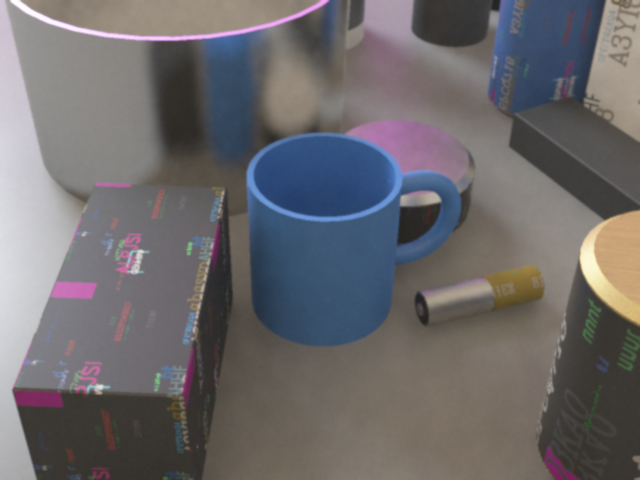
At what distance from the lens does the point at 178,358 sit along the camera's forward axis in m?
0.352

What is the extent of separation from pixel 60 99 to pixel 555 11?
0.299m

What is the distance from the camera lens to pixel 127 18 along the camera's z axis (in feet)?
2.124

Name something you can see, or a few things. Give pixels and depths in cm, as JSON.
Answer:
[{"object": "box", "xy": [131, 339], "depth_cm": 36.0}, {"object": "mug", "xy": [332, 257], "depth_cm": 42.3}]

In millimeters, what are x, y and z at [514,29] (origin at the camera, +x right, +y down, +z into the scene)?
(123, -134, 593)

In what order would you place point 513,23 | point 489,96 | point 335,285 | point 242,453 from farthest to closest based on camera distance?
point 489,96 → point 513,23 → point 335,285 → point 242,453

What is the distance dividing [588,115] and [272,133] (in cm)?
20.7

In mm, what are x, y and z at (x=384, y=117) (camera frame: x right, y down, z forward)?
(43, -82, 629)

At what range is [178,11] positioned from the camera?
658mm

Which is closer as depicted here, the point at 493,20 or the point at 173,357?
the point at 173,357

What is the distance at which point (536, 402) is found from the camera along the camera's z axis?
43.3 centimetres

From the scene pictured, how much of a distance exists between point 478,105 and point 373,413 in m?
0.290

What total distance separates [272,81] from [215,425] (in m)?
0.186

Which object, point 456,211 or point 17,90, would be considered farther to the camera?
point 17,90

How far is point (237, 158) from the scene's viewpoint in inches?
20.32

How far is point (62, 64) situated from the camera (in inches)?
19.19

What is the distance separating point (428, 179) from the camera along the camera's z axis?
0.455 metres

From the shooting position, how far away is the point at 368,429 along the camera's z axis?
41.8cm
